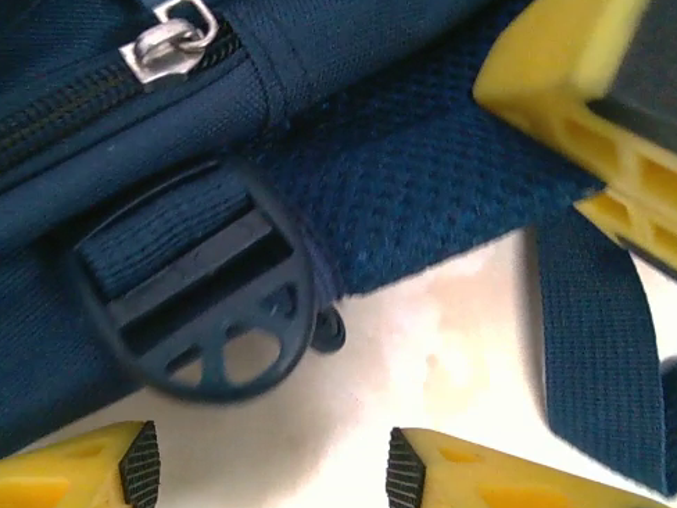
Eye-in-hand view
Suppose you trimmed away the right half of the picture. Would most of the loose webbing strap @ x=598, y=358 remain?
No.
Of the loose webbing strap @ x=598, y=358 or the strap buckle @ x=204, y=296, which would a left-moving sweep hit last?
The strap buckle.
